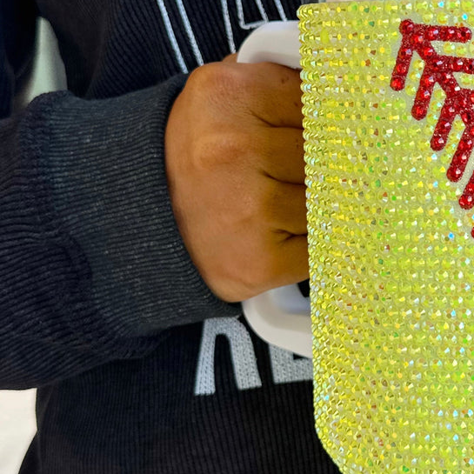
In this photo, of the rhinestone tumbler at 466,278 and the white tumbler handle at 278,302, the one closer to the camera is the rhinestone tumbler.
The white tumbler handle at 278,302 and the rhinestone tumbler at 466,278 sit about 5in from each other.
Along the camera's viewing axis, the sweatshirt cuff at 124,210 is 23in out.
